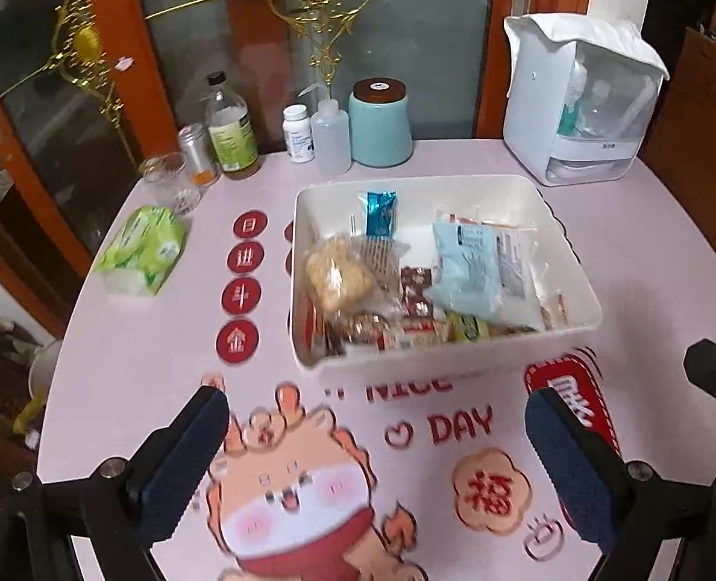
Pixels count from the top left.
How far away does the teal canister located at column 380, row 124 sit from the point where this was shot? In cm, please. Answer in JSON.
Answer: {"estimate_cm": 53.7}
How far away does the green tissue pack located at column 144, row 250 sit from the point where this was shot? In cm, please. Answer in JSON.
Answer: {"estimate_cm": 46.9}
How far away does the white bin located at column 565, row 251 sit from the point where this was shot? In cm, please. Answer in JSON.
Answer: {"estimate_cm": 37.4}
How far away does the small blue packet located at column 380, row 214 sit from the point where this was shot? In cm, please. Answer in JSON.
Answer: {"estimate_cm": 45.9}
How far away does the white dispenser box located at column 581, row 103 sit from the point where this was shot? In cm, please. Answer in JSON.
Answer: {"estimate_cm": 45.5}
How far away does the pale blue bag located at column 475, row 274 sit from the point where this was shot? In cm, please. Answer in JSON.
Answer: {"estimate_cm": 35.6}
